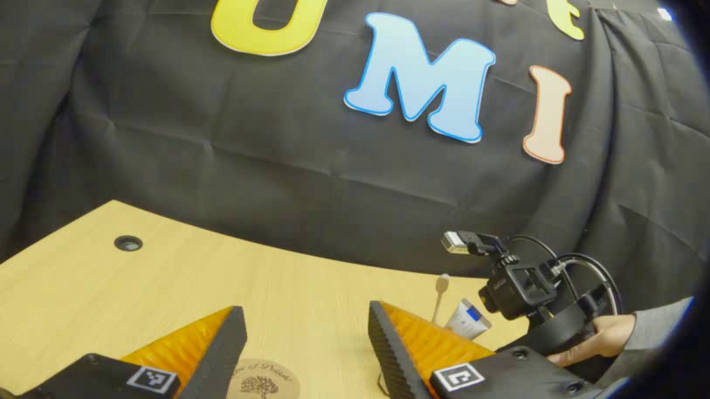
What is the distance between the camera and the round coaster at pixel (263,385)? Use centimetres.
25.0 centimetres.
Out of point (243,77) and point (224,322), which is closer in?
Point (224,322).
Distance of point (265,379) from the lens? Use centimetres.
26.1 centimetres.
What distance is point (107,112) from the camera at? Use centimetres.
57.8 centimetres.
How far from the camera would you say point (86,68) is? Use centimetres.
50.6 centimetres.
i need the depth for point (99,80)
Use centimetres.
53.7 centimetres.
What distance separates point (305,145) from the camera? Use centimetres.
73.1 centimetres.
